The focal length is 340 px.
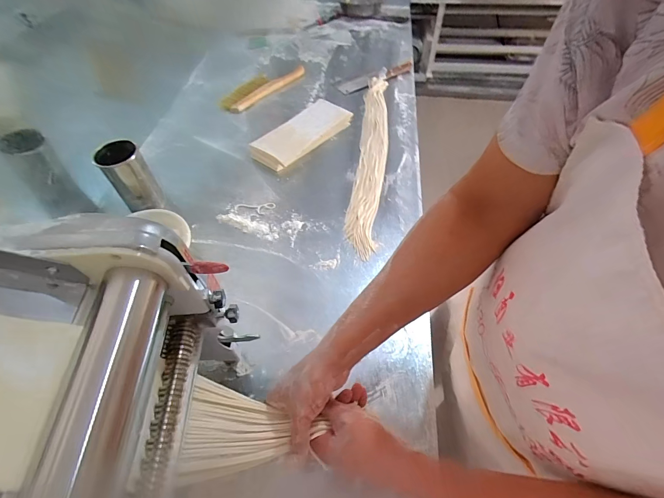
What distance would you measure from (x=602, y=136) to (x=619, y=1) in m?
0.073

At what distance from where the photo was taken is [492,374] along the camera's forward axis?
398mm

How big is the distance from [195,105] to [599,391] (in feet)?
4.109

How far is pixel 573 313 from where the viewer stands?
0.756 feet

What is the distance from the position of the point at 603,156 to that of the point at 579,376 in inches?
6.04

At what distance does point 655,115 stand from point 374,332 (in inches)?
12.21

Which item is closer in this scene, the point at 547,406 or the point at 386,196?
the point at 547,406

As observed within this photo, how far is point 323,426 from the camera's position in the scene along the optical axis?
0.436 m

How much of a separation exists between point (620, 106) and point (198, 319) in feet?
1.519

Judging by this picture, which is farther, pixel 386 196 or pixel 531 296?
pixel 386 196

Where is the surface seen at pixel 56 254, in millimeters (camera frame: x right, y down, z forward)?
(-247, 4, 302)

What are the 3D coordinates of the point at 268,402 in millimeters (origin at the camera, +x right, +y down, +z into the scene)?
(-87, 207, 456)

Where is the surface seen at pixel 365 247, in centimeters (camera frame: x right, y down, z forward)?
(7.7, -0.3, 77.0)

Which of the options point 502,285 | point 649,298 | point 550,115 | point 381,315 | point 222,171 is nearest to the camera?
point 649,298

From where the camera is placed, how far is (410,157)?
97.8 centimetres

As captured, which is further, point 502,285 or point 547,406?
point 502,285

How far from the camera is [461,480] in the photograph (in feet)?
1.114

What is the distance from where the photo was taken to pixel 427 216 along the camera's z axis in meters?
0.384

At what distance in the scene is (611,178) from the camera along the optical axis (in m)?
0.211

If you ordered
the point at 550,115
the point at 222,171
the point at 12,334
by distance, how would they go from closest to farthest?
the point at 550,115 < the point at 12,334 < the point at 222,171

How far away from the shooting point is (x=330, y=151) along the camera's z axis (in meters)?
0.988

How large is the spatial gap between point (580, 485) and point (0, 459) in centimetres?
47.3

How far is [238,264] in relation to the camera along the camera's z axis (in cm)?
73.3
